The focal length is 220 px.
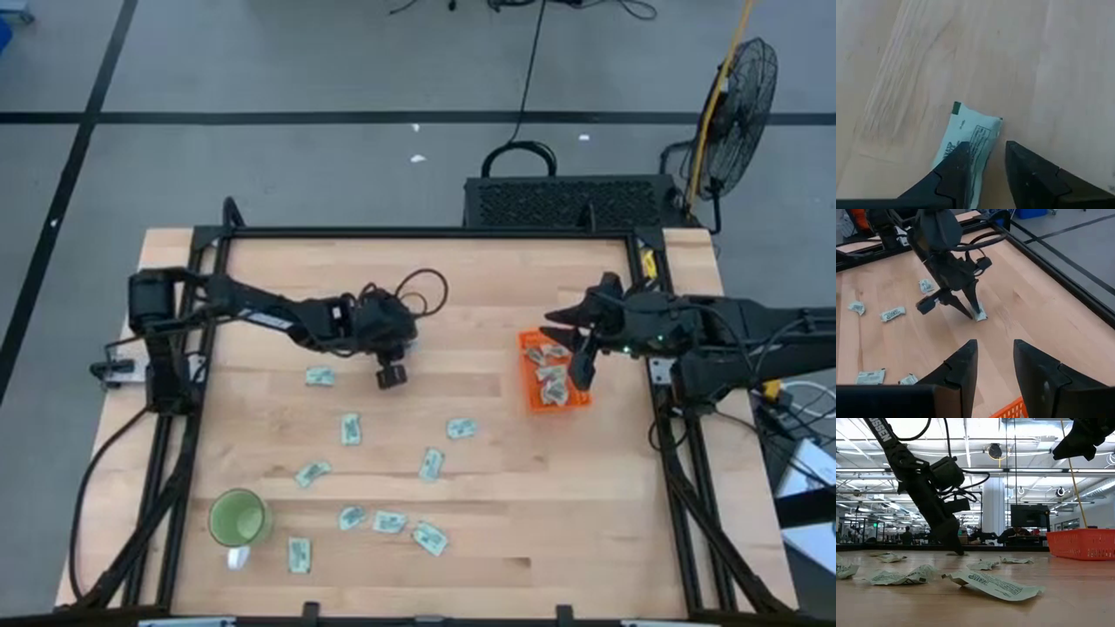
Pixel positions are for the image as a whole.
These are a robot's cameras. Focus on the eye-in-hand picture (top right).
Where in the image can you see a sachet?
(976, 130)

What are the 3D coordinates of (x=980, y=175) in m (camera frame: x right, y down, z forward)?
(0.002, 0.033, 0.102)

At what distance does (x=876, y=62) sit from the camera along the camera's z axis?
0.422 ft

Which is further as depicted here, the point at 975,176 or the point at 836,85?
the point at 836,85

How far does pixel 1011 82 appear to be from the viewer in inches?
4.50

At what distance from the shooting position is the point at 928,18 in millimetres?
133

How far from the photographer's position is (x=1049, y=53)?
11.6 centimetres

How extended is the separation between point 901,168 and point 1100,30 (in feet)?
0.40

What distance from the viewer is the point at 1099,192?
0.198ft

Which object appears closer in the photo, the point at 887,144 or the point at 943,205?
the point at 943,205

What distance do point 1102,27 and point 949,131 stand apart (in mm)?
94

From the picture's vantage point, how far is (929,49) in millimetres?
126

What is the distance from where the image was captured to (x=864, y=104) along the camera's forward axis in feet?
0.40

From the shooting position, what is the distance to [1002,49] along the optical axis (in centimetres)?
12.0

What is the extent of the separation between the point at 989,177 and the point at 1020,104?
3.8cm

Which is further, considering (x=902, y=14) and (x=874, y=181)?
(x=902, y=14)

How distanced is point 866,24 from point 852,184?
0.10 metres

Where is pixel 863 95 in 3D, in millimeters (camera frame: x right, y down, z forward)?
(-64, -5, 123)
